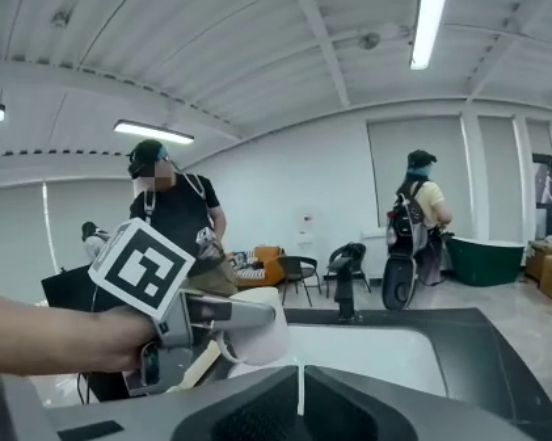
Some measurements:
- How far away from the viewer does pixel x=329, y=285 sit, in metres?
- 2.938 m.
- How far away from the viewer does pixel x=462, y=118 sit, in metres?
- 2.291 m.
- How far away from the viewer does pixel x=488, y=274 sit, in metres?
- 1.640 m.
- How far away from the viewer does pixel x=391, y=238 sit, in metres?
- 1.439 m.
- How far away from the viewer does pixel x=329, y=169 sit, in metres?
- 3.178 m.
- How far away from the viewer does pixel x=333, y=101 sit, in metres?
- 2.961 m.
